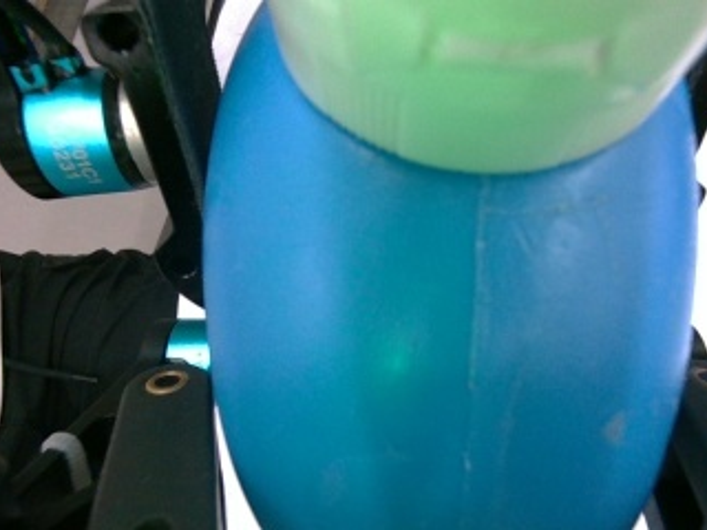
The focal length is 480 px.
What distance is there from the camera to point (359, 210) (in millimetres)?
52

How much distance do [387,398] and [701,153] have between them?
34.7 centimetres

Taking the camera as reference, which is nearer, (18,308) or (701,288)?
(701,288)

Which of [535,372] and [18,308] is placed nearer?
[535,372]

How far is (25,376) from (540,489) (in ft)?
1.30

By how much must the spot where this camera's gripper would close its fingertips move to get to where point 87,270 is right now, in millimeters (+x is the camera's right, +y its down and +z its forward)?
(-242, -2, 307)

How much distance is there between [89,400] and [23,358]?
0.06 metres

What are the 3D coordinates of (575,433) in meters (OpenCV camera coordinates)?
(0.025, 0.019, 0.054)

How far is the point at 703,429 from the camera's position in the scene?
65 millimetres

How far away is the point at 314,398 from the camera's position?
0.185 feet

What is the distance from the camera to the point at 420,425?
0.178 ft

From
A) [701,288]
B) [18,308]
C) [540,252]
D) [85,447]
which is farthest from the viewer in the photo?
[18,308]

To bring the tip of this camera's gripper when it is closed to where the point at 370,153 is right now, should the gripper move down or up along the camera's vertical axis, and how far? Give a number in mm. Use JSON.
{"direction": "up", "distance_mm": 18}

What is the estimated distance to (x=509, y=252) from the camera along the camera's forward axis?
0.166ft

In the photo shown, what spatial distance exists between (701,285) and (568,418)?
0.28 m

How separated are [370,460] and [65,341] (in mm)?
388

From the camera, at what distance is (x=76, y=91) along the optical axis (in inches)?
2.61

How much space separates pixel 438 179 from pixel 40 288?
1.416 ft

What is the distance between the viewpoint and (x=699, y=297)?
0.27m

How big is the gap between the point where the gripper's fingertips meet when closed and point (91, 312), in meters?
0.35

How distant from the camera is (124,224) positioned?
40.80 inches

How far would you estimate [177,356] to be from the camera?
9.0 cm

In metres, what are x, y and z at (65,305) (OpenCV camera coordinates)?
(-0.231, 0.033, 0.385)

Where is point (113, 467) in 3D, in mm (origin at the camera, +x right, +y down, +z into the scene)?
(-30, 26, 60)

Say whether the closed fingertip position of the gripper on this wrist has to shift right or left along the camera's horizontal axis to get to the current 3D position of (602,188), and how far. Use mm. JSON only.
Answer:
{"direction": "right", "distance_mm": 17}

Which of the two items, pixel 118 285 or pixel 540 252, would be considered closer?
pixel 540 252

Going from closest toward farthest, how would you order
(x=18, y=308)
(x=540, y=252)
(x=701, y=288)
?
1. (x=540, y=252)
2. (x=701, y=288)
3. (x=18, y=308)
